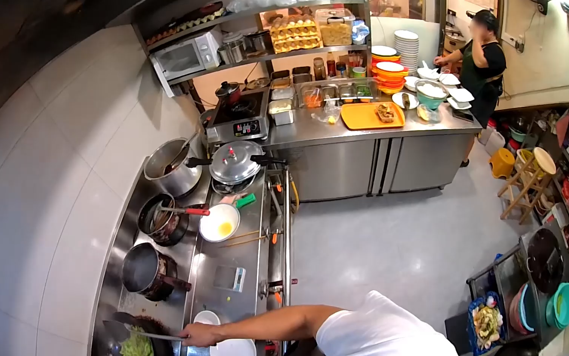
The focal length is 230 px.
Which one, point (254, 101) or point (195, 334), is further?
point (254, 101)

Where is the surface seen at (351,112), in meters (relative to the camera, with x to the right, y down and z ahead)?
(0.405, -0.398, 1.332)

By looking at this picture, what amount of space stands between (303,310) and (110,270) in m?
0.99

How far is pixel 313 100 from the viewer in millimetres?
1494

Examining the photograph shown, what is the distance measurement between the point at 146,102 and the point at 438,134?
76.25 inches

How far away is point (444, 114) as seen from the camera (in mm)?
1243

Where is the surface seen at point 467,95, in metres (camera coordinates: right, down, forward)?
(1.295, -0.594, 1.180)

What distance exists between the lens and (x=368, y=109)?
1319 millimetres

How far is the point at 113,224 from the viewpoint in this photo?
0.92 metres

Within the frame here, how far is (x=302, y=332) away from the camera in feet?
1.30

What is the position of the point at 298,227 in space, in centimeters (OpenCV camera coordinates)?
(11.3, 40.2, 187.1)

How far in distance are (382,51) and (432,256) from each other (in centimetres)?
154.9

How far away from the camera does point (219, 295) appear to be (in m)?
0.85

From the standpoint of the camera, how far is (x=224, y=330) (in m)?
0.44

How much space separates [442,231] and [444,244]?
0.440 ft

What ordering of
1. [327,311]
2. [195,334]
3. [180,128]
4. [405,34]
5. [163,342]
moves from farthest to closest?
[180,128], [405,34], [163,342], [195,334], [327,311]

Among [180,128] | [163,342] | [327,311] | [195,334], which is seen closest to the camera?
[327,311]

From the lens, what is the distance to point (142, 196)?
1.18 meters

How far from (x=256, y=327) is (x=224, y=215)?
0.64 meters

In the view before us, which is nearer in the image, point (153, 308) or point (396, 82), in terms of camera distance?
point (153, 308)

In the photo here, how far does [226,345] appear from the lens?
694 mm

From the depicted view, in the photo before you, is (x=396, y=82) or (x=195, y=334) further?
(x=396, y=82)

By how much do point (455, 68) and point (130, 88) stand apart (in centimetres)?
366.5
